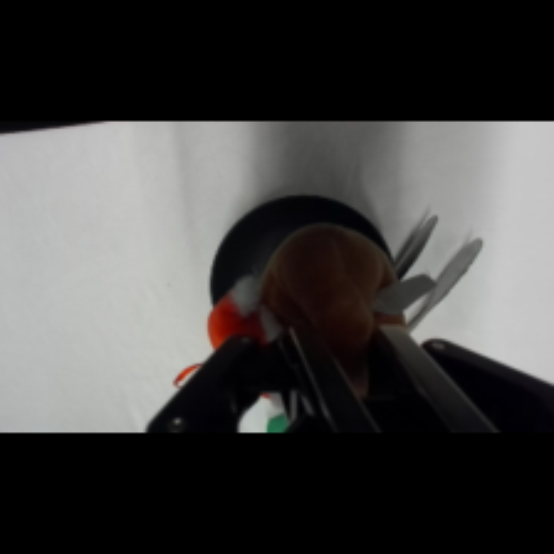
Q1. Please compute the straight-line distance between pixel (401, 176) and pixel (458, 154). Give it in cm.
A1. About 5.9 cm.

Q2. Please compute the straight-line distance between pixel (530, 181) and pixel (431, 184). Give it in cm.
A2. About 10.1 cm.

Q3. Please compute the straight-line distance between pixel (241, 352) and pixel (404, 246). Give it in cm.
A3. About 28.0 cm.

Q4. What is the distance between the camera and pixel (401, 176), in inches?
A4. About 12.4 in.

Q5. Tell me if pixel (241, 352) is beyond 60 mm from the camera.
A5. Yes.

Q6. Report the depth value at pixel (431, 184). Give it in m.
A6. About 0.316 m.

